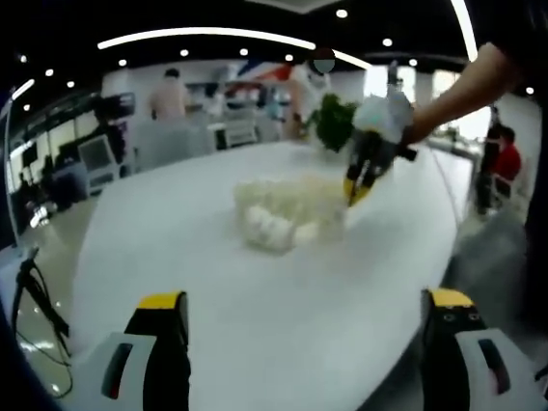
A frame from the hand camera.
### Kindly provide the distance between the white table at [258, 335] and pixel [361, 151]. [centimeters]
About 31.3 cm.

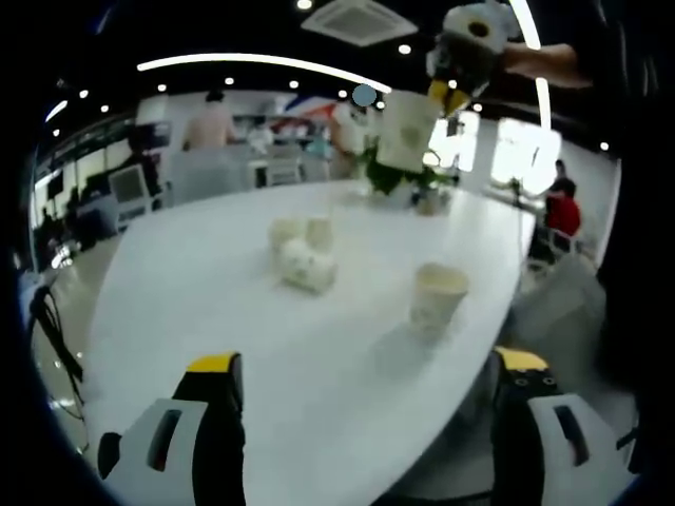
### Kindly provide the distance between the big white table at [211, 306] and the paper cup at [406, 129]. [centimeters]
About 36.6 cm.

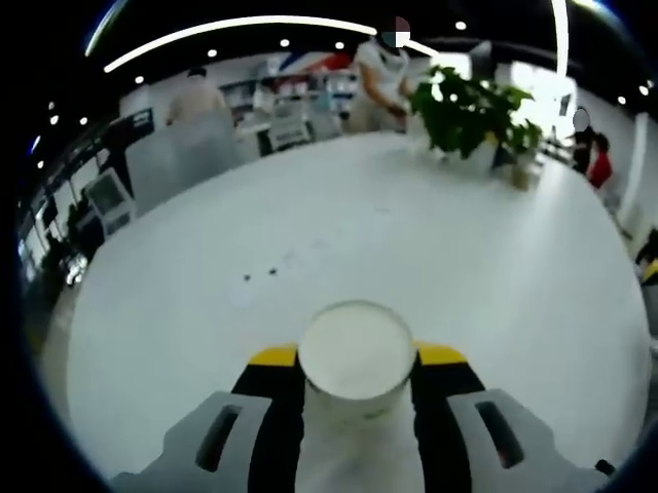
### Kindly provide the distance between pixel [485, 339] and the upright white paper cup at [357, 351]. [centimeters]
About 15.2 cm.

